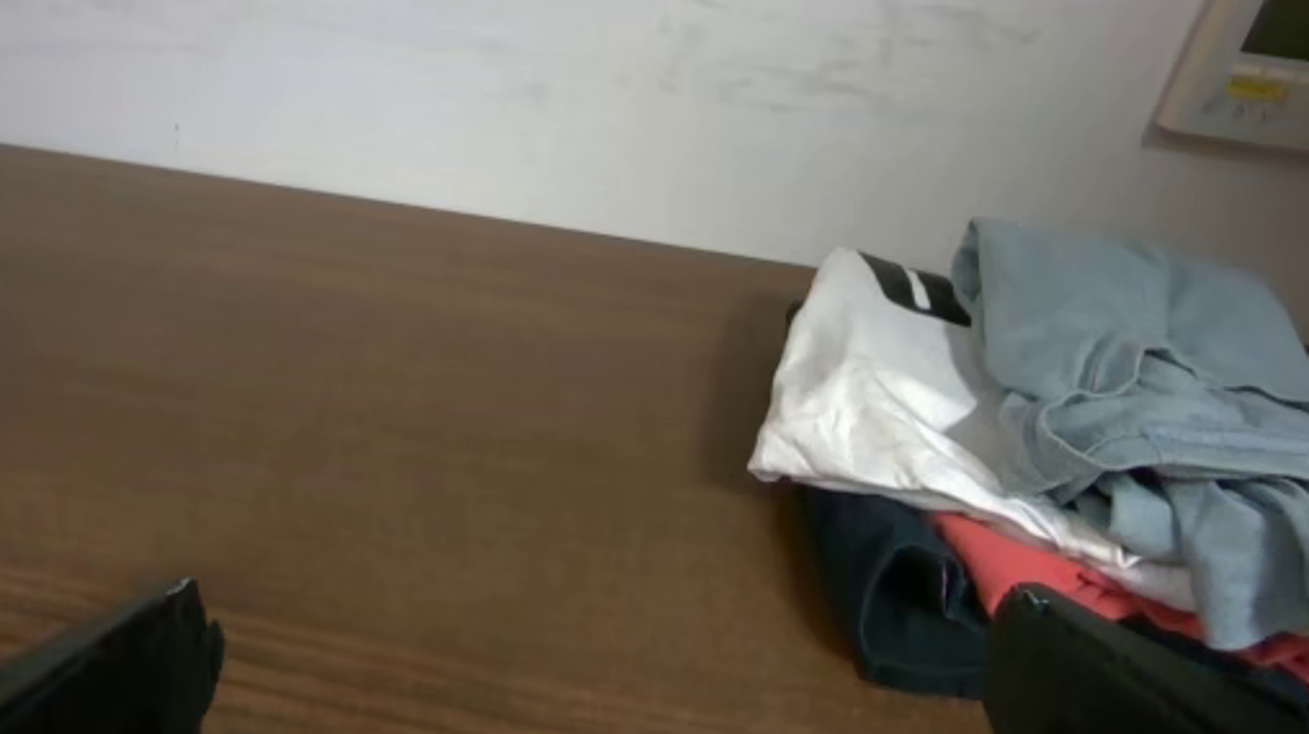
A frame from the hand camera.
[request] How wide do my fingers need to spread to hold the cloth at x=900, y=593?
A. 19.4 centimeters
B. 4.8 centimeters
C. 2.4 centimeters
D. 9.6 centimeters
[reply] B. 4.8 centimeters
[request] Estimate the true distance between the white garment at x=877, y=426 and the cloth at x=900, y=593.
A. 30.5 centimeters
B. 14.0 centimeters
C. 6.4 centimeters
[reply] C. 6.4 centimeters
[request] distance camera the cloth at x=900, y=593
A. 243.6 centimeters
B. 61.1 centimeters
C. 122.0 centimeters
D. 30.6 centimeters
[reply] D. 30.6 centimeters
